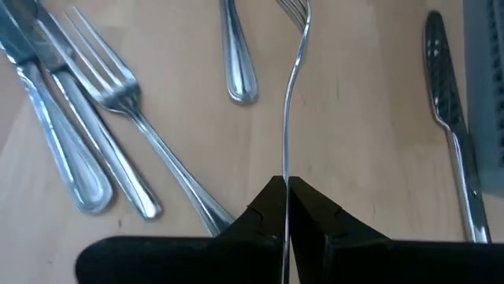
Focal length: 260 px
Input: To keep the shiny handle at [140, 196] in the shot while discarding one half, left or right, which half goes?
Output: right
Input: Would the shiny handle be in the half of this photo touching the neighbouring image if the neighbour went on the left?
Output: yes
